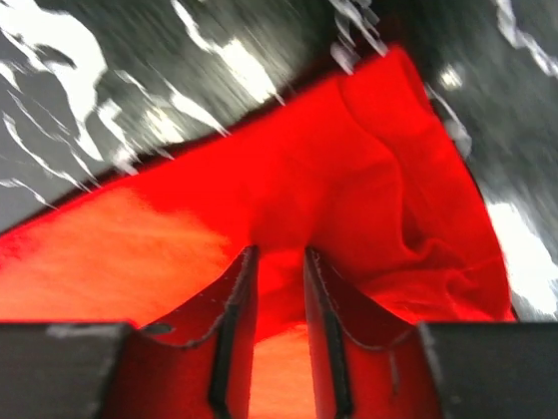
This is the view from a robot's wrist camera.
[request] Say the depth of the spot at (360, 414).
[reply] around 2.5 inches
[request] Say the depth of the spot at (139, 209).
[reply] around 6.0 inches
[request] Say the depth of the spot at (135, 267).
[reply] around 7.1 inches
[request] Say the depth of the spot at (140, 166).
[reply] around 5.5 inches
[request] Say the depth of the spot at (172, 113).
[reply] around 4.8 inches
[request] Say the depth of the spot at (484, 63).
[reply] around 3.7 inches
